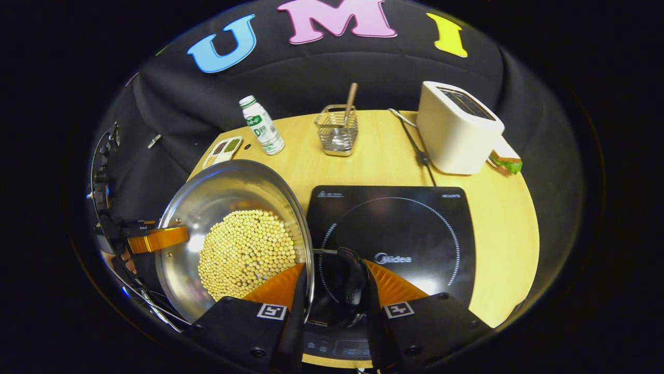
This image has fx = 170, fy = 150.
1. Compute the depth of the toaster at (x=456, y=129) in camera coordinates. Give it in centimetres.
The toaster at (x=456, y=129) sits about 21 centimetres away.
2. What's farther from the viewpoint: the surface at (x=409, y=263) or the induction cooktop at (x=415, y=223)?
The induction cooktop at (x=415, y=223) is deeper.
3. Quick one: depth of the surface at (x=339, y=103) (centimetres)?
I'd say 60 centimetres.
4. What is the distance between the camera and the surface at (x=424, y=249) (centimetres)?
I'd say 20 centimetres.
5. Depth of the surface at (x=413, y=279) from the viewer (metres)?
Approximately 0.18 metres.
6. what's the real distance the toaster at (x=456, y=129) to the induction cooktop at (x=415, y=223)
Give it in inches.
Somewhere around 8 inches.
